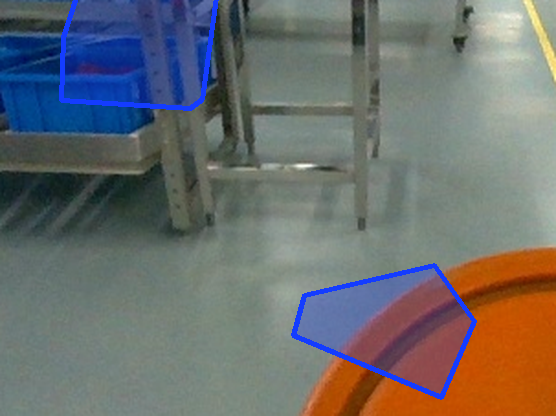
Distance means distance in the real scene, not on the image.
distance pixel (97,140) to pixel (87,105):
0.09 meters
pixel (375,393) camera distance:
0.07 meters
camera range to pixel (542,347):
0.07 meters
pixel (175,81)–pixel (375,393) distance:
2.35 meters
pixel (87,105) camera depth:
2.05 meters
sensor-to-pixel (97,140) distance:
2.05 meters
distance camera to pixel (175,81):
2.36 meters
